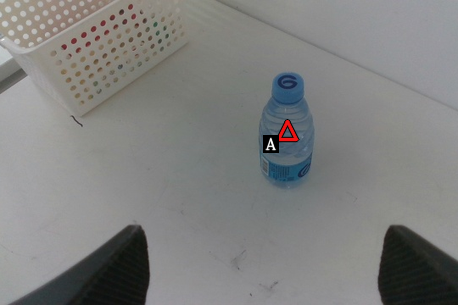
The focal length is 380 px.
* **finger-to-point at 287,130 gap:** 0.316m
